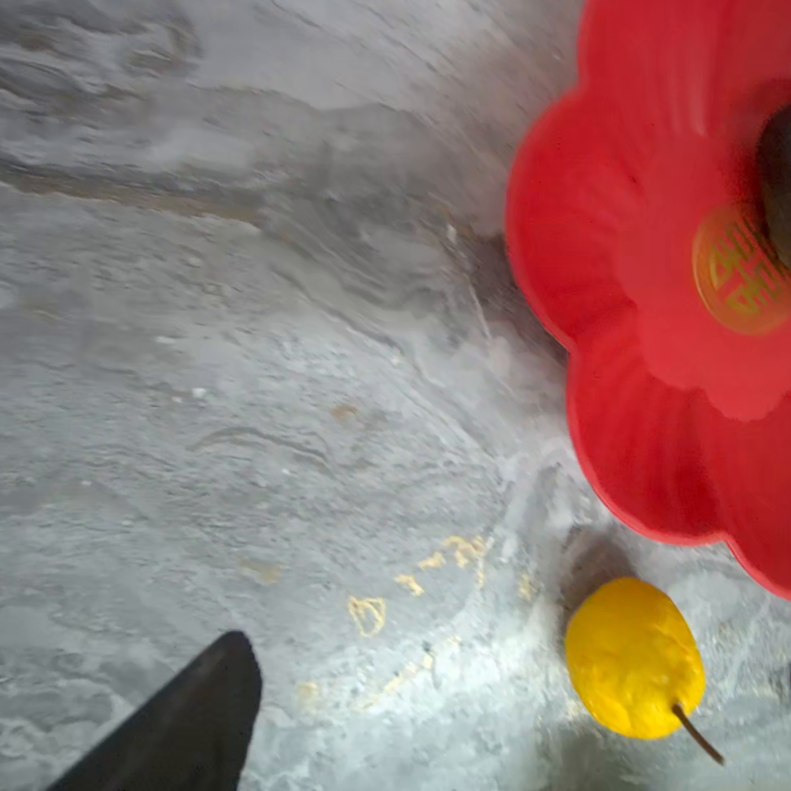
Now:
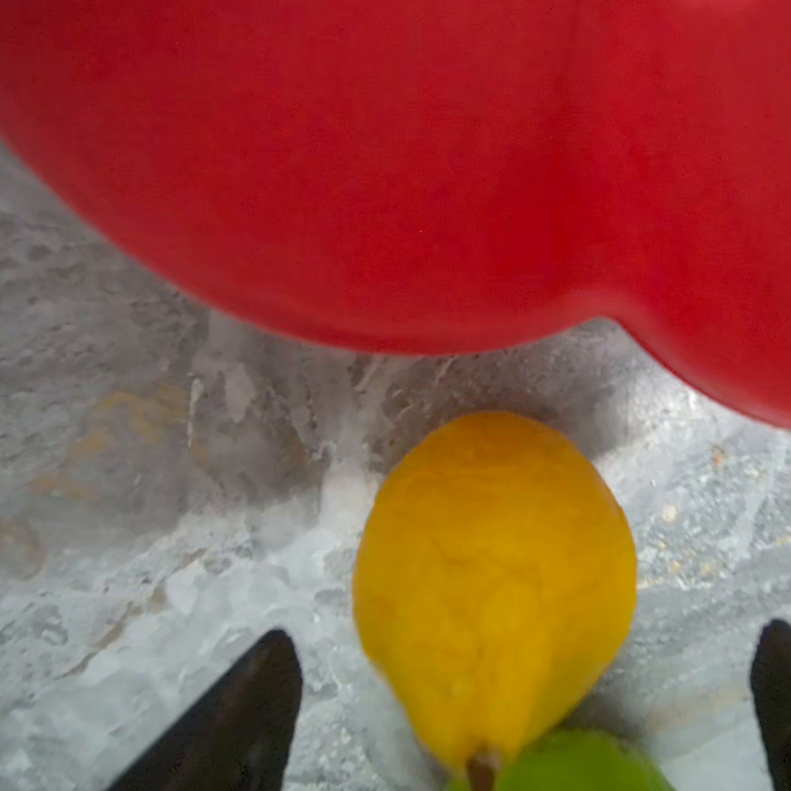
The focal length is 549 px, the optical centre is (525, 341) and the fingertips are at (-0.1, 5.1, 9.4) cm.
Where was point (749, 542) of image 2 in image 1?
[734, 687]
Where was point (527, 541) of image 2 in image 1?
[672, 630]
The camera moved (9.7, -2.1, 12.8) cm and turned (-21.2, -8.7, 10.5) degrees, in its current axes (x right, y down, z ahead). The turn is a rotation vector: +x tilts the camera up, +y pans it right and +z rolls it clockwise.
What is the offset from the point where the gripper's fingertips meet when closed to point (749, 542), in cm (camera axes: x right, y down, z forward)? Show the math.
Match in image 1: (734, 687)
Lens distortion: small, but non-square pixels can throw off triangulation
Estimated depth ≈ 14.3 cm
Right of the camera ≈ 5.9 cm
Down from the camera ≈ 4.9 cm
Offset = (right, down, depth) - fingertips = (5.9, 4.9, 14.3) - (-0.1, 5.1, 9.4) = (6.0, -0.2, 4.9) cm
Between the fingers? no
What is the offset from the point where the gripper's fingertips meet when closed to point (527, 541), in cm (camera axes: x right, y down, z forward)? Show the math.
Match in image 1: (672, 630)
Lens distortion: small
Corrected for the turn = (672, 630) rotated by (21.2, 8.7, -10.5) degrees = (776, 378)
Shift in x = 776 - 527 = 249 px
Pixels from centre = 776 - 525 = 251 px
Depth = (focal length × move right - pixels from centre × move ahead) / shift = (549 × 9.7 - 251 × 12.8) / 249 = (5325.3 - 3212.8) / 249 = 2112.5 / 249 = 8.5 cm
Right of the camera ≈ 0.0 cm
Down from the camera ≈ 2.9 cm
Offset = (right, down, depth) - fingertips = (0.0, 2.9, 8.5) - (-0.1, 5.1, 9.4) = (0.1, -2.2, -0.9) cm
Between the fingers? no
